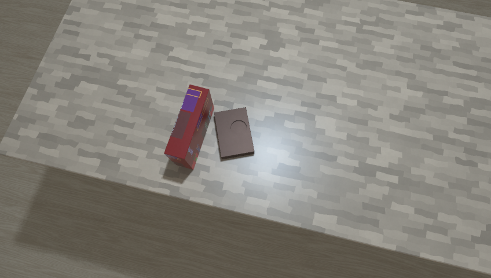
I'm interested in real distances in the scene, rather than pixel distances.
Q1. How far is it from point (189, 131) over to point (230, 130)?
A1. 0.117 m

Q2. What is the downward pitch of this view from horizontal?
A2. 73°

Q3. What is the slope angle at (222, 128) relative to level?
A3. 0°

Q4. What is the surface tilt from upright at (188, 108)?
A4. 90°

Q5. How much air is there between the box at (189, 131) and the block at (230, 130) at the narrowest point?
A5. 0.007 m

